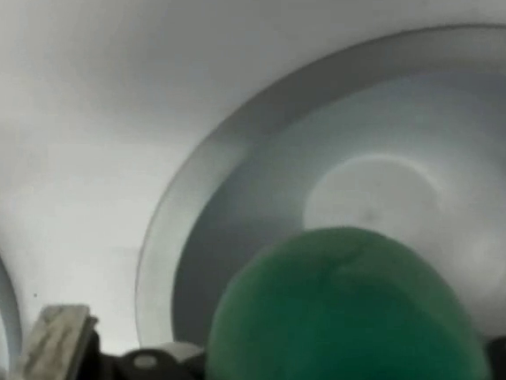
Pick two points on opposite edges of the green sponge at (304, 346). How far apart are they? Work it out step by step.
True size ≈ 4.6 cm
Endpoints: (207, 346), (480, 346)
Size in pixels = 480 - 207 = 273 px
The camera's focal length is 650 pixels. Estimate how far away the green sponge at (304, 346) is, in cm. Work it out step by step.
Depth = focal length × true size / size in pixels = 650 × 4.6 / 273 = 11.0 cm
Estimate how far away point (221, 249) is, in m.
0.181
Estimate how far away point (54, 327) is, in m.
0.123
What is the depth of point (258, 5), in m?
0.150
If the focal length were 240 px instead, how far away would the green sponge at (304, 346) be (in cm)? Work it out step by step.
Depth = focal length × true size / size in pixels = 240 × 4.6 / 273 = 4.0 cm
